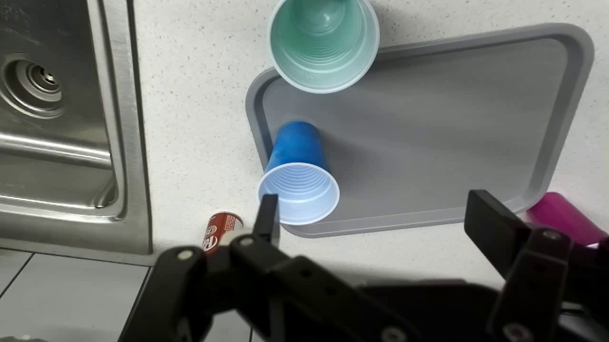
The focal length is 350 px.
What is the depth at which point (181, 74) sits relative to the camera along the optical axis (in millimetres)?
424

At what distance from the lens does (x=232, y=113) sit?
458 millimetres

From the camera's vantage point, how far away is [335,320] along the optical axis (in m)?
0.074

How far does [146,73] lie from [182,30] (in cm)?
7.5

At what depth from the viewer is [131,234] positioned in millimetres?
597

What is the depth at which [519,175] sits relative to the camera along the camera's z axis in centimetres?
52.1

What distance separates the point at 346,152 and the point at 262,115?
13.0cm

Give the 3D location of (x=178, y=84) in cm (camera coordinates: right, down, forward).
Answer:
(-16.1, -10.3, 43.2)

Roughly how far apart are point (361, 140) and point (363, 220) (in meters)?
0.155

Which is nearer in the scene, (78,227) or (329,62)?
(329,62)

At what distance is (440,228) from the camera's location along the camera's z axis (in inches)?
23.32

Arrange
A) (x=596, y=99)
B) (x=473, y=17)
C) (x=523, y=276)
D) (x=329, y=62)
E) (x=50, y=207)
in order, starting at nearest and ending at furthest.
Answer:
1. (x=523, y=276)
2. (x=329, y=62)
3. (x=473, y=17)
4. (x=596, y=99)
5. (x=50, y=207)

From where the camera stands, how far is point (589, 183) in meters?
0.528

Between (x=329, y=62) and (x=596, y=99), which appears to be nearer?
(x=329, y=62)

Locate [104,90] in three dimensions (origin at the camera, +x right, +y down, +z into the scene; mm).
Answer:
(-256, -97, 437)

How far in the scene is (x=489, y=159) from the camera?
0.502 m

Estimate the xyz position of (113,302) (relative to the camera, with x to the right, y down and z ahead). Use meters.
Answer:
(-0.330, 0.231, 0.591)

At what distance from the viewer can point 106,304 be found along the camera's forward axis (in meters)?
0.586

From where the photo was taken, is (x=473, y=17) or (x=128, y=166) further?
(x=128, y=166)

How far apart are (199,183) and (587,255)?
0.491 m

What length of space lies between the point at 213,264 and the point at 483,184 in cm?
51.4

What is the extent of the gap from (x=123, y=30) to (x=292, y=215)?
0.286 m

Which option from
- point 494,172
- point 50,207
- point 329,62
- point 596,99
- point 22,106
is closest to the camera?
point 329,62
